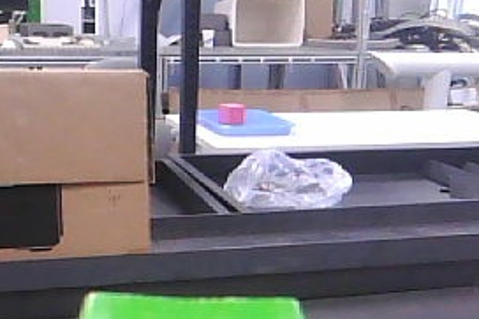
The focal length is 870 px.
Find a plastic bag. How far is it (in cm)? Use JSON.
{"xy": [270, 180], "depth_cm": 181.4}
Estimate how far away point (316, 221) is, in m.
1.313
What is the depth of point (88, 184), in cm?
100.1
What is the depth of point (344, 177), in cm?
184.6
